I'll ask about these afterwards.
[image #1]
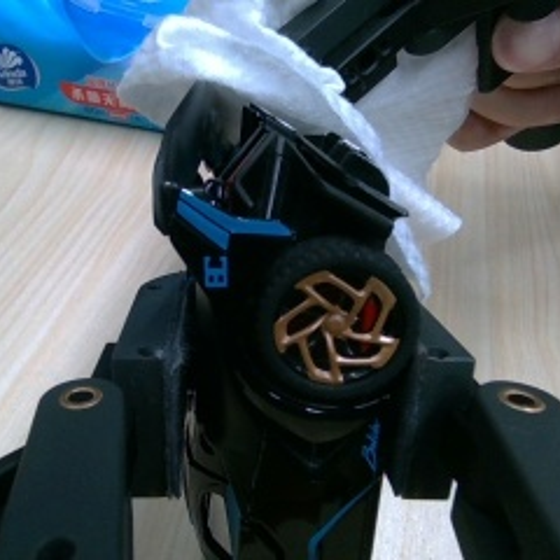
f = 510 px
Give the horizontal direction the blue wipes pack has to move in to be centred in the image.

right

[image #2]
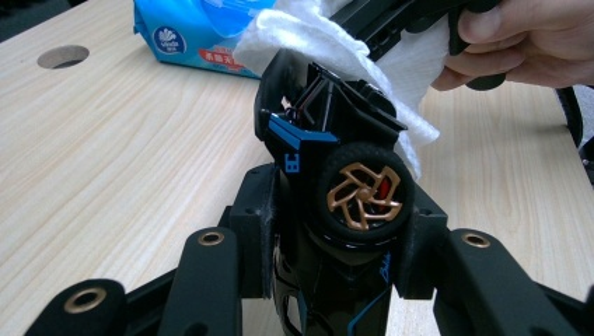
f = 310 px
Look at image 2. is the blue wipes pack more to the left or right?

left

